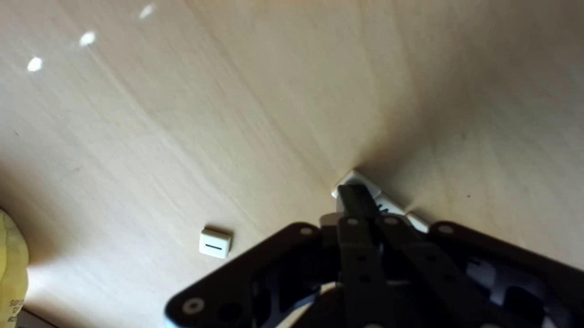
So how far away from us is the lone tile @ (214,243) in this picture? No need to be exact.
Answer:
21 cm from the camera.
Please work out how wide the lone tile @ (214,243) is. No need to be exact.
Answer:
Looks like 2 cm.
